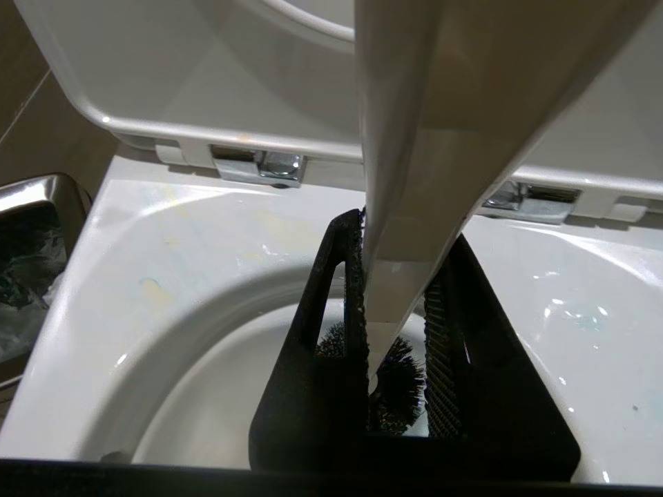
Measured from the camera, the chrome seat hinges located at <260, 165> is 11.6 in away.
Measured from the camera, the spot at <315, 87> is 9.1 in away.
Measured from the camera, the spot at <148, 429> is 12.1 in away.
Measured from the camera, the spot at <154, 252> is 11.6 in away.
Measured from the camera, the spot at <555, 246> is 10.6 in away.
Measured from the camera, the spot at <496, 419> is 2.7 in away.
